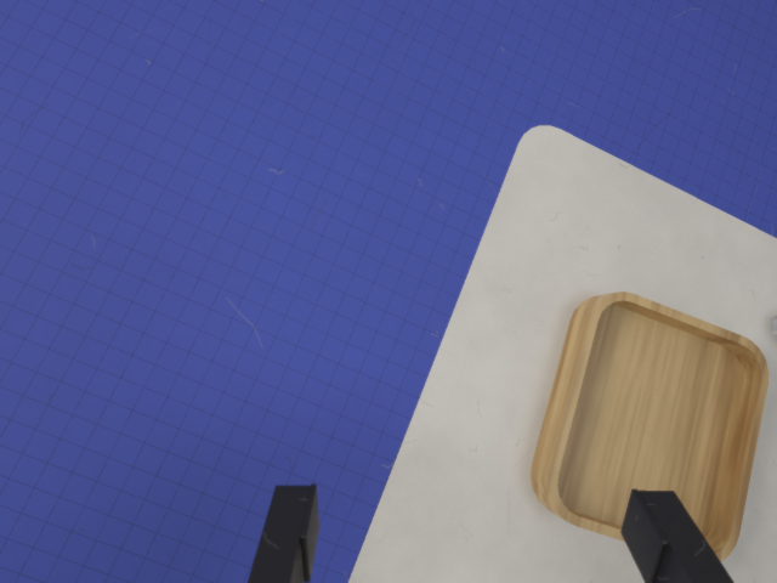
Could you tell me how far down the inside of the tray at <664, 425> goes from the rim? Around 1.2 centimetres
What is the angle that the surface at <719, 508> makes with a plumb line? Around 1 deg
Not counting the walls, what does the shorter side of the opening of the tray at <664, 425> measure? Around 8.5 centimetres
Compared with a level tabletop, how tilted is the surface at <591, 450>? Around 0 deg
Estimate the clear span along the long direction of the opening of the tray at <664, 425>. Around 9.5 centimetres
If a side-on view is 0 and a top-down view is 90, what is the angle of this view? Around 78 deg
